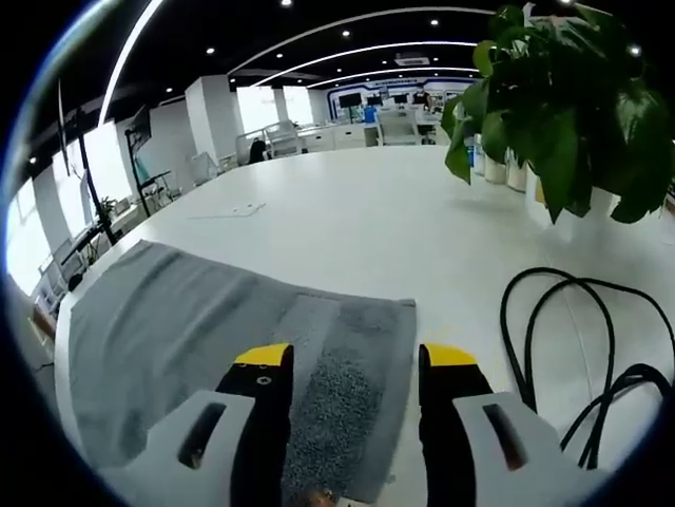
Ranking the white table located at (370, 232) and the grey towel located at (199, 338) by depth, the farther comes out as the white table.
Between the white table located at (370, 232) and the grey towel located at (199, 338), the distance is 215 mm.
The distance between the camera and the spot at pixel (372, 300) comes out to 173 mm.
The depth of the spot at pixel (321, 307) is 175 mm.
